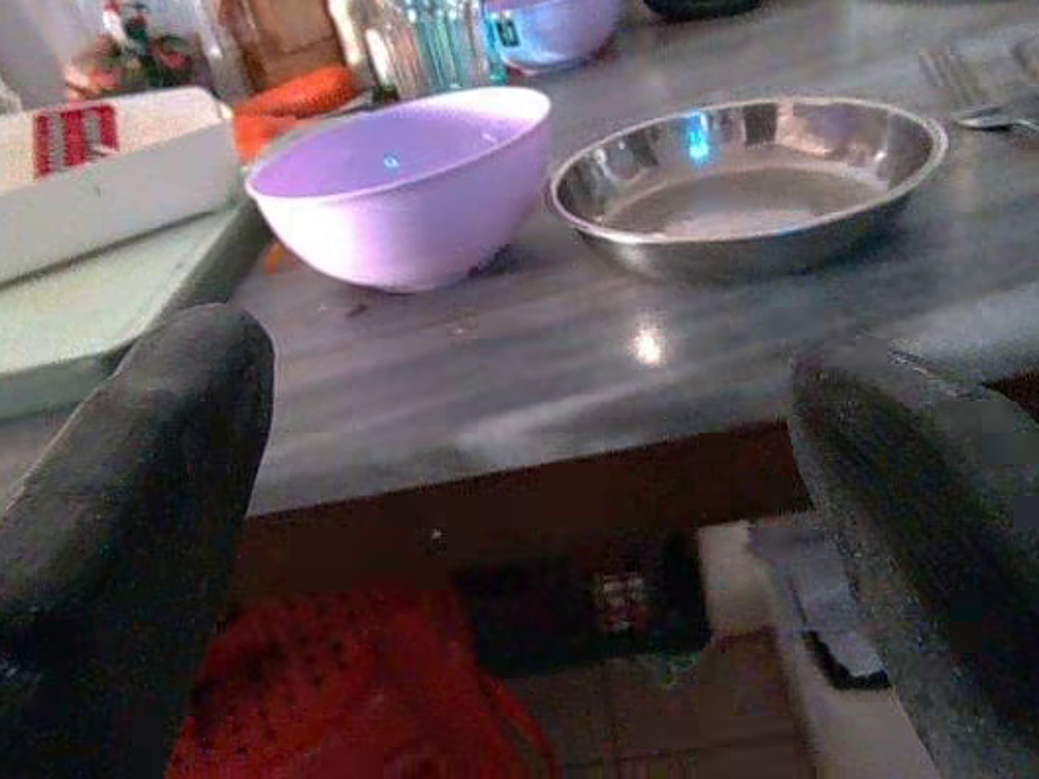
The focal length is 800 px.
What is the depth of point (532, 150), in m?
0.333
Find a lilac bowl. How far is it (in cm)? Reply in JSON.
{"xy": [402, 197], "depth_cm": 30.3}
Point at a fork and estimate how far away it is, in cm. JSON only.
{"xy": [943, 65], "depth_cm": 45.9}
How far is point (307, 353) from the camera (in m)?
0.335
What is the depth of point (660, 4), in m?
0.764
